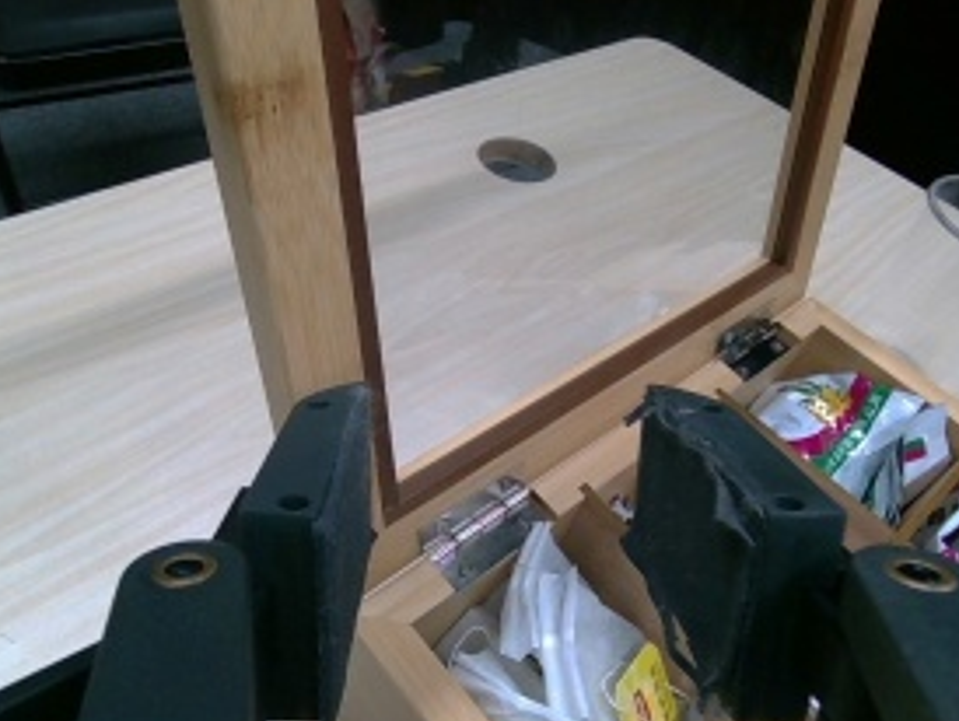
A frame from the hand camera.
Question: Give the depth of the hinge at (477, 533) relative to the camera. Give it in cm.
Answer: 20.6 centimeters.

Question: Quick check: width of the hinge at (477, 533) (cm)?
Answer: Just about 1.9 centimeters.

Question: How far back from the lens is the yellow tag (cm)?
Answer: Close to 19.8 centimeters.

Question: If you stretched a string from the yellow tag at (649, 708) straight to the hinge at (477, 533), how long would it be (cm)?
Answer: They're about 6.3 centimeters apart.

